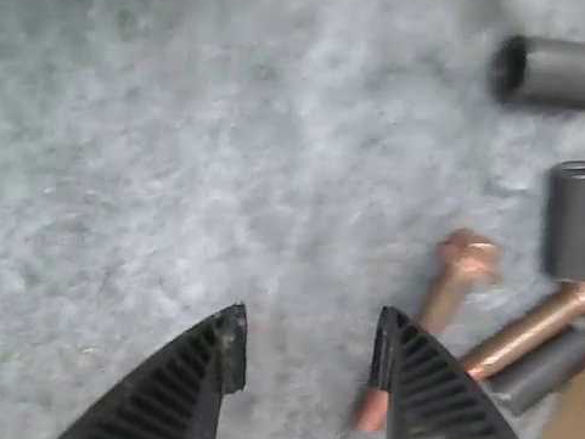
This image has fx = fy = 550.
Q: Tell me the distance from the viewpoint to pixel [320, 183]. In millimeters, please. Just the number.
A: 161
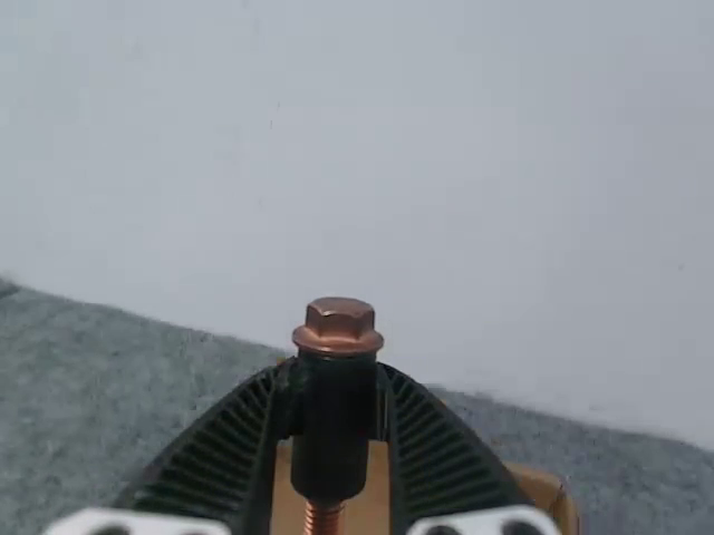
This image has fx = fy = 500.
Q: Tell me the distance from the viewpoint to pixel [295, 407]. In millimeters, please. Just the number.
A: 111
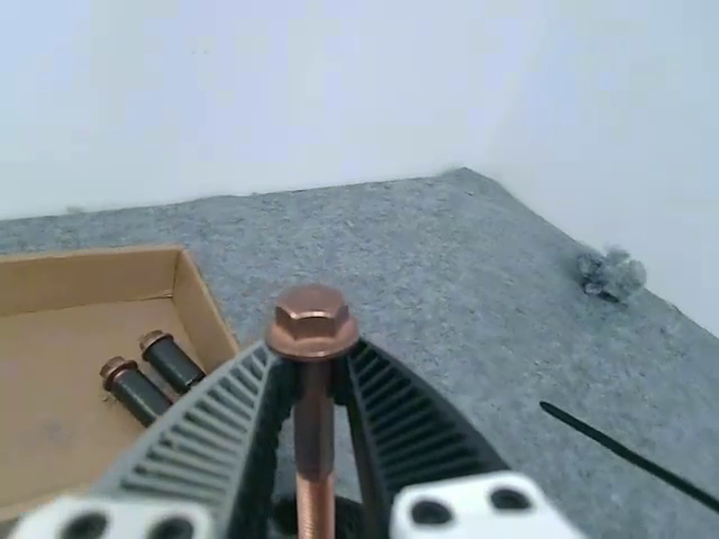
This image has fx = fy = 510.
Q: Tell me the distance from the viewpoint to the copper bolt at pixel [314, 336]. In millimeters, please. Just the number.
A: 115
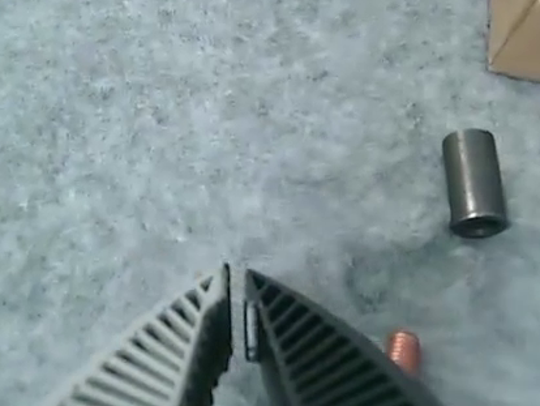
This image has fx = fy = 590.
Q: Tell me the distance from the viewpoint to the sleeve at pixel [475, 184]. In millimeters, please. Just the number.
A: 172
